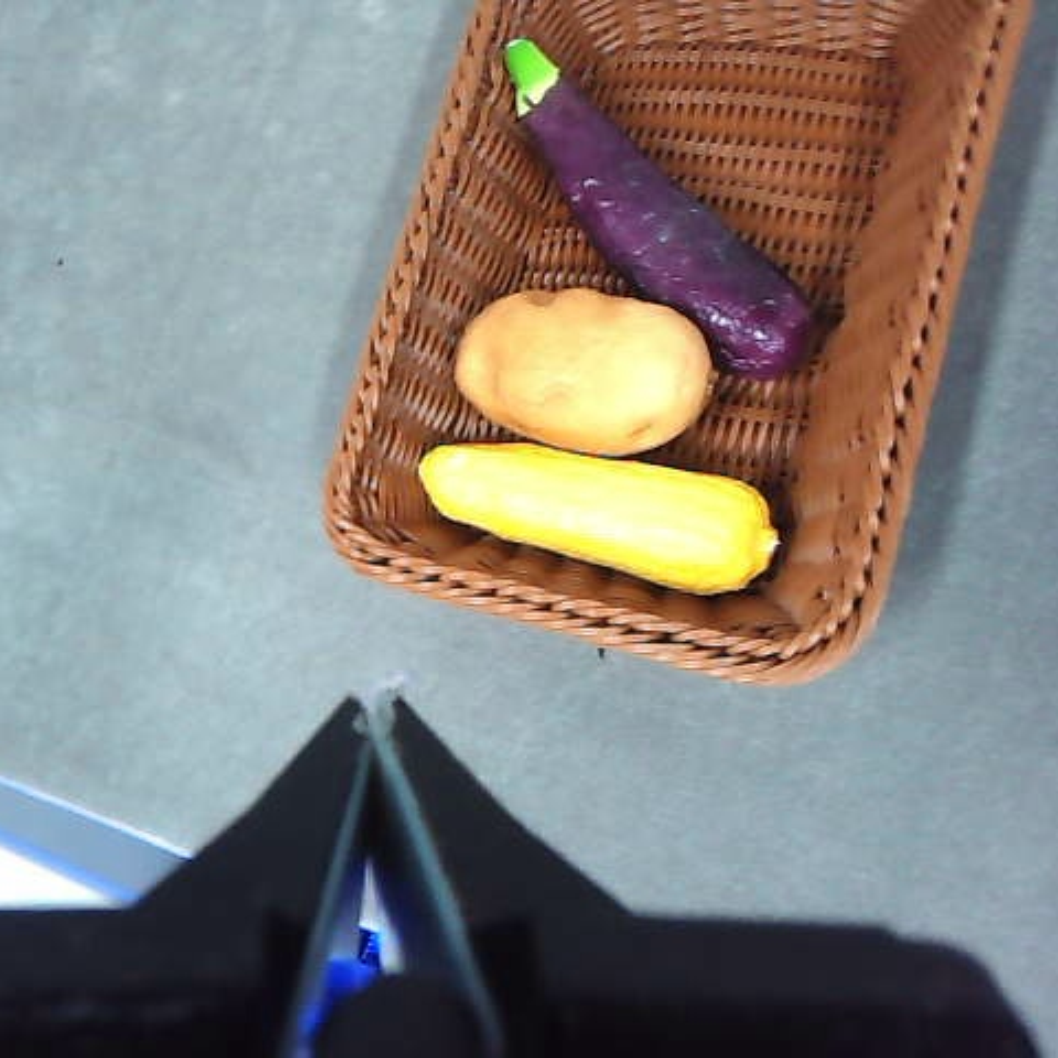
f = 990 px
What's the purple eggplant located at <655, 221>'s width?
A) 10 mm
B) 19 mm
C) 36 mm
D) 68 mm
C
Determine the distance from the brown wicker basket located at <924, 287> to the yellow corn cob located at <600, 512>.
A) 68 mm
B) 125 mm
B
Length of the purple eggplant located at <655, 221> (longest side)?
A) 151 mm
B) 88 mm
A
